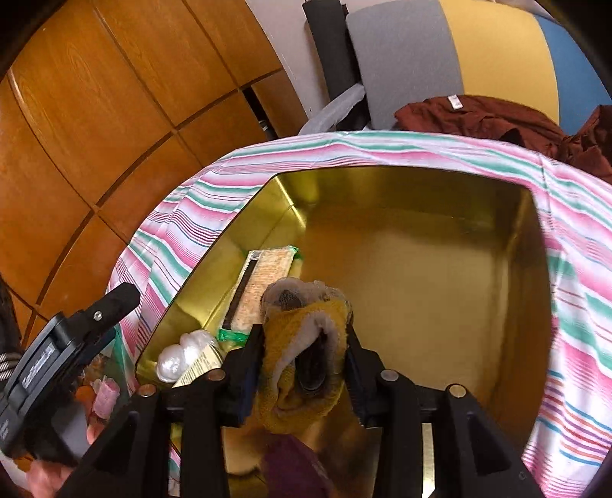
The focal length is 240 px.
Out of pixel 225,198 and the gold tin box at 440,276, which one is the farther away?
From the camera's viewpoint, the farther of pixel 225,198 and the gold tin box at 440,276 is pixel 225,198.
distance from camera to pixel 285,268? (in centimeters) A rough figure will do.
The distance between the lens and pixel 285,268 is 22 cm.
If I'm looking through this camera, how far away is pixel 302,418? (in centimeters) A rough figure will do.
Looking through the camera, pixel 302,418 is about 9 cm away.
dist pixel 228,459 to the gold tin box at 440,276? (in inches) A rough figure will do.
The segment joining pixel 228,459 and the gold tin box at 440,276 has a length of 9 in.
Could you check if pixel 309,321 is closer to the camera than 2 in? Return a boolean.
False
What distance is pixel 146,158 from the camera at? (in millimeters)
Looking through the camera, pixel 146,158 is about 597 mm away.
